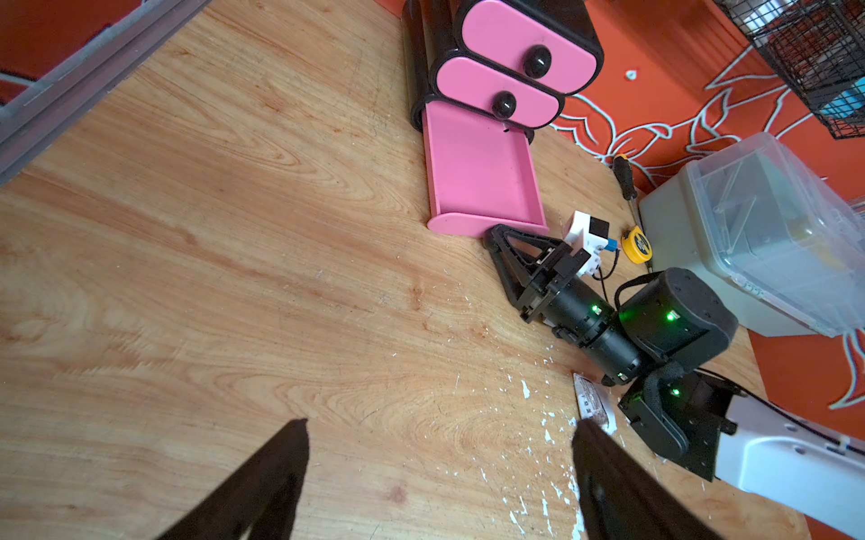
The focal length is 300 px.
Query: how far to strafe and how far to raise or lower to aim at the black knob located at (539, 59)
Give it in cm. No need to be exact. Use a full sentence.
Result: For a straight-on approach to the black knob located at (539, 59), shift the end effector 11 cm to the right and 12 cm up.
Query: Check whether the end effector's approach axis comes within 5.1 cm of the pink drawer located at (470, 83).
Result: No
Query: How much approach distance remains between the fingertips and the pink drawer located at (470, 83)? Give it in cm. No need to be exact. Use a full sentence.
Result: The fingertips would draw even with the pink drawer located at (470, 83) after a forward move of 35 cm.
Query: How deep is the black knob located at (539, 59) relative to the fingertips, in the gripper's pointing direction? Give it in cm. No need to be exact. Use a full sentence.
Result: In the pointing direction, the distance still to close between the jaws and the black knob located at (539, 59) is 33 cm.
